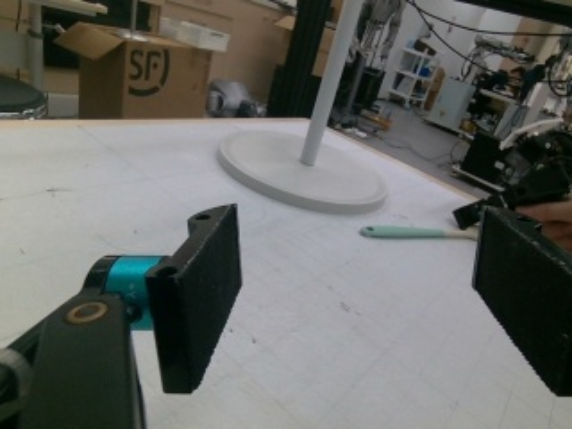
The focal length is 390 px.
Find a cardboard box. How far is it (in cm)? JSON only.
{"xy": [143, 77], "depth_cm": 165.3}
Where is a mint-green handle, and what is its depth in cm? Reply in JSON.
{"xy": [381, 231], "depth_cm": 38.1}
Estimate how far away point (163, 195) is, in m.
0.329
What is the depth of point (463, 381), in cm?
23.6
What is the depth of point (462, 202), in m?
0.555
